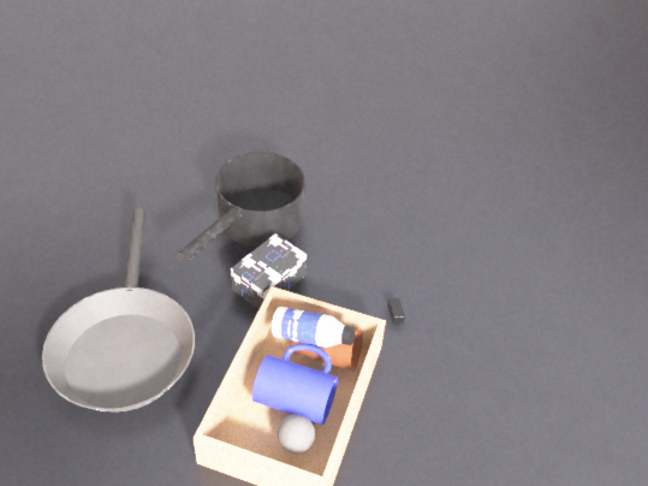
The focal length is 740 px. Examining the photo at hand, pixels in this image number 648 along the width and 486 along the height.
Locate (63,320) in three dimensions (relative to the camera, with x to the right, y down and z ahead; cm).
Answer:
(-43.2, 12.8, 122.0)

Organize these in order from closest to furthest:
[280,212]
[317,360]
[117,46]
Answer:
[317,360] → [280,212] → [117,46]

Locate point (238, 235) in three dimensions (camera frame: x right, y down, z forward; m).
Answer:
(-0.161, -0.015, 1.399)

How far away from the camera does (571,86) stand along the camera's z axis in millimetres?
1833

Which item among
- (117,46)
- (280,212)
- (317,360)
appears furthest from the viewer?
(117,46)

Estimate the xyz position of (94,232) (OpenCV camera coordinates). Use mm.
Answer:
(-441, -20, 1415)

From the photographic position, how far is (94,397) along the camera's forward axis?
1.166 meters

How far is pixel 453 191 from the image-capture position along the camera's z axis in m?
1.545

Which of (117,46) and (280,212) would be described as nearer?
(280,212)

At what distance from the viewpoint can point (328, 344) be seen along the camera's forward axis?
45.48 inches

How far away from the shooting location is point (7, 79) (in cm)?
174.0

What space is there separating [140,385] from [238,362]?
0.574 feet

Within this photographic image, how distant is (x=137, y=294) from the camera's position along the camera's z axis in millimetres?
1270

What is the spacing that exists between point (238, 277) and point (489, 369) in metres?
0.454

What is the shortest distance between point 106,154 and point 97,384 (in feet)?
1.900

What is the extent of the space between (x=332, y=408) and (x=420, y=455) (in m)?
0.153

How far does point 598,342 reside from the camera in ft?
4.251

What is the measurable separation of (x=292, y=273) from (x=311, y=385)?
261mm

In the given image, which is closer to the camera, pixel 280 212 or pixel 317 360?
pixel 317 360

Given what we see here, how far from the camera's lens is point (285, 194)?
1.509 m

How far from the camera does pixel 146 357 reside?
1221 millimetres

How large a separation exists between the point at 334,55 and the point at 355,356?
92.3cm
